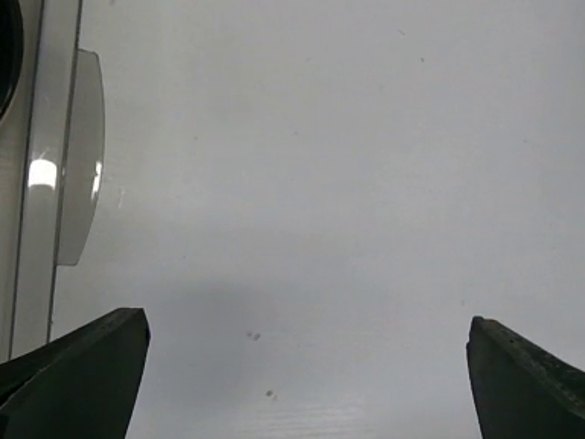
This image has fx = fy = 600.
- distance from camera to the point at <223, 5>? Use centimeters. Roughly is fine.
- Close to 37 centimeters.
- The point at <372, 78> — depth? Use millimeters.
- I'd say 408 millimeters.
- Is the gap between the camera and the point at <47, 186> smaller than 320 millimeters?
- yes
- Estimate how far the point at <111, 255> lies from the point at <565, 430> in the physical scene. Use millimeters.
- Approximately 299 millimeters.
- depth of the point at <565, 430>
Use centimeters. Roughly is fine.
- That's 8 centimeters.
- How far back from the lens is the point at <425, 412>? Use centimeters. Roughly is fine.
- Close to 43 centimeters.
